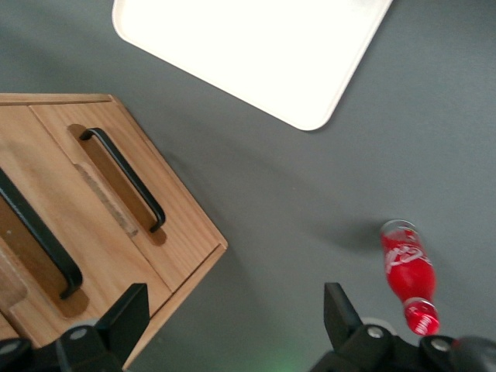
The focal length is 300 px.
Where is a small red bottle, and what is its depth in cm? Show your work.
Pixel: (407, 267)
Endpoints: (390, 287), (433, 267)
Span in the image = √((433 − 390)² + (287 − 267)²) = 47 px
Actual span ≈ 5.3 cm
Depth = focal length × actual span / span in the image = 300 × 5.3 / 47 = 33.8 cm
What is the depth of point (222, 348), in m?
0.643
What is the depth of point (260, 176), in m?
0.494
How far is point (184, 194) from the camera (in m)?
0.531
